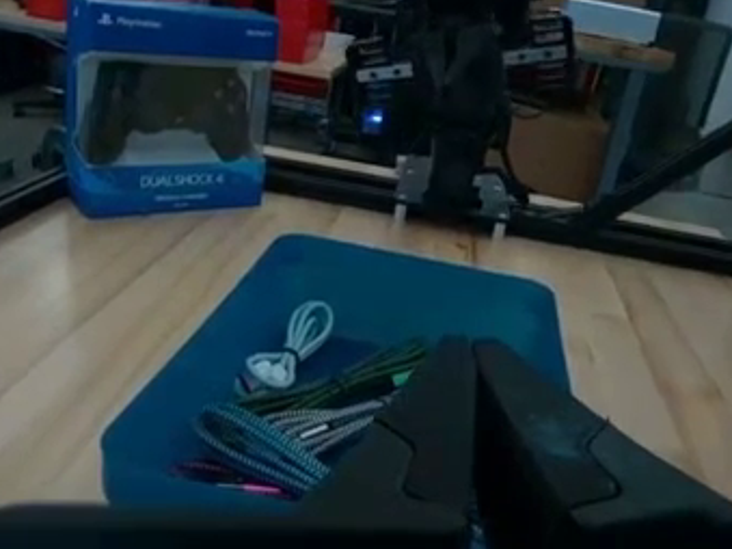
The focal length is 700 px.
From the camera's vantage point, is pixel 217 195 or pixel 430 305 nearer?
pixel 430 305

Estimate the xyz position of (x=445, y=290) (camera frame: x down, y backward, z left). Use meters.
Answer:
(0.010, -0.457, -0.053)

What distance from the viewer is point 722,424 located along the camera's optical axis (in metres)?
0.452

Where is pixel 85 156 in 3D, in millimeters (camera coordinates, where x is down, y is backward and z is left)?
(-103, -623, 244)

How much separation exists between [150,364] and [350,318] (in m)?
0.127

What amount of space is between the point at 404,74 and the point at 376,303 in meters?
0.226

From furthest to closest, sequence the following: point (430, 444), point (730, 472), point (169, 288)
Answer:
1. point (169, 288)
2. point (730, 472)
3. point (430, 444)

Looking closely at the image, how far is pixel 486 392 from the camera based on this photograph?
8.5cm

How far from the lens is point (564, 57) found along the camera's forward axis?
54.3 cm

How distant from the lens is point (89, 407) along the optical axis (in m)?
0.382

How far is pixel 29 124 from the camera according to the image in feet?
12.890

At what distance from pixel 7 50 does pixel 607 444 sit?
4854 millimetres

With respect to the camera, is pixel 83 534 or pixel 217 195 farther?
pixel 217 195

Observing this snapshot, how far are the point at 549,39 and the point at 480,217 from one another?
0.233 metres

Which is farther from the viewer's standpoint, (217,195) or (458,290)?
(217,195)

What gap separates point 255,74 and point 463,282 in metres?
0.335

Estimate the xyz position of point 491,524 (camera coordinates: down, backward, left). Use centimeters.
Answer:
(3.1, -8.7, -1.6)

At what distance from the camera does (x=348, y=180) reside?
79.5 cm

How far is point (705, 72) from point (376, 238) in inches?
98.30

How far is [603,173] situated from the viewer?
93.11 inches

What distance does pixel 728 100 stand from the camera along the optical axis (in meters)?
4.691

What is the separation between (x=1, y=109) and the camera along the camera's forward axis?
4.111 metres

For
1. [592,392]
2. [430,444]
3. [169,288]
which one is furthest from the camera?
[169,288]
